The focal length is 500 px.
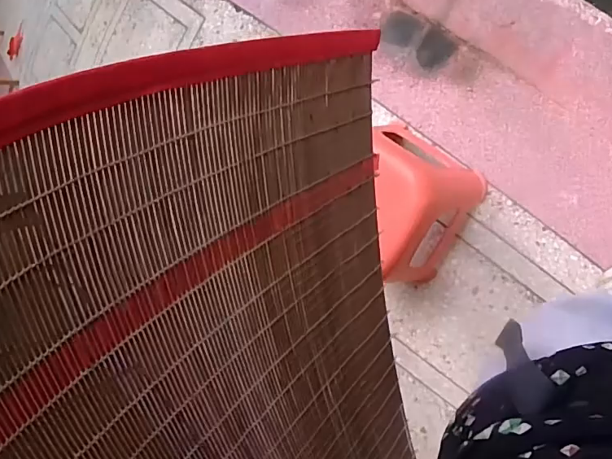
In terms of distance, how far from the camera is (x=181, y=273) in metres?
0.454

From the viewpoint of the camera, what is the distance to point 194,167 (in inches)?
17.92

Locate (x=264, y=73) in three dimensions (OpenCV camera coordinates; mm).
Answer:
(-53, -159, 508)

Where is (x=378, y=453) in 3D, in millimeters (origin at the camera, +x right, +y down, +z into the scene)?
(104, 380, 798)

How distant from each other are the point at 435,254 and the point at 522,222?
22.0 cm

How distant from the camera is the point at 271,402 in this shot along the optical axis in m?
0.579

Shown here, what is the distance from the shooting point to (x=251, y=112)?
50.5cm

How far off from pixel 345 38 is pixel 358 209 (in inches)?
9.31

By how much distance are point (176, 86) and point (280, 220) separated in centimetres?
20.9

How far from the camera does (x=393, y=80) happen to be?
4.079 ft

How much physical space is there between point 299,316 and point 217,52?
12.84 inches

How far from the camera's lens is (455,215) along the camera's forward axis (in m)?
1.077

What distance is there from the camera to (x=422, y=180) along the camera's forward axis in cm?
93.3

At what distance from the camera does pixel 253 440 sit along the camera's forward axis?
549 millimetres

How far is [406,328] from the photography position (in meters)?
1.260

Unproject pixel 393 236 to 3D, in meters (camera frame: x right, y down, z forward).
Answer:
(0.159, 0.012, 0.894)
